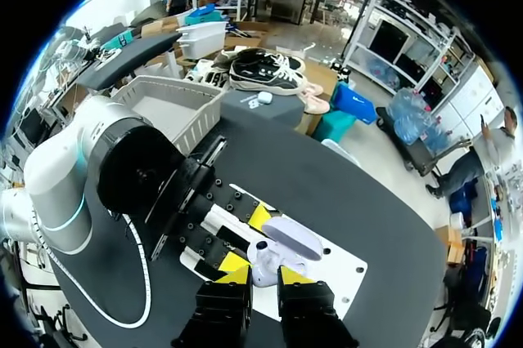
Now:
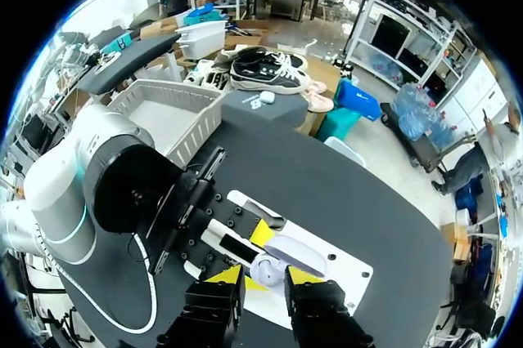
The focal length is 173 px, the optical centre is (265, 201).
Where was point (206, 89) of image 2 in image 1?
[207, 86]
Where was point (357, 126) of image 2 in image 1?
[352, 129]
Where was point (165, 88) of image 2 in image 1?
[166, 85]
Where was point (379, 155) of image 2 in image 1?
[374, 158]
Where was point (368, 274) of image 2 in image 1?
[363, 270]
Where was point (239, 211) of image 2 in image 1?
[238, 196]
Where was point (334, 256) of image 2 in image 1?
[328, 251]
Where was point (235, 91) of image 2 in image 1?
[233, 91]
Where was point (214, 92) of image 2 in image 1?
[214, 90]
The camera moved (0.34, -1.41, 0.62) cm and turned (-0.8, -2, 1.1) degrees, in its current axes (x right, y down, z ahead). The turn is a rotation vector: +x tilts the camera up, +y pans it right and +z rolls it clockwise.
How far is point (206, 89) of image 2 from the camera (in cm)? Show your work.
Match in image 1: (207, 86)
Lens distortion: too large to triangulate
Depth by eye ≈ 27.6 cm
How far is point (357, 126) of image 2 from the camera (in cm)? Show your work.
Match in image 1: (352, 129)
Lens distortion: too large to triangulate
Depth by eye ≈ 138.7 cm
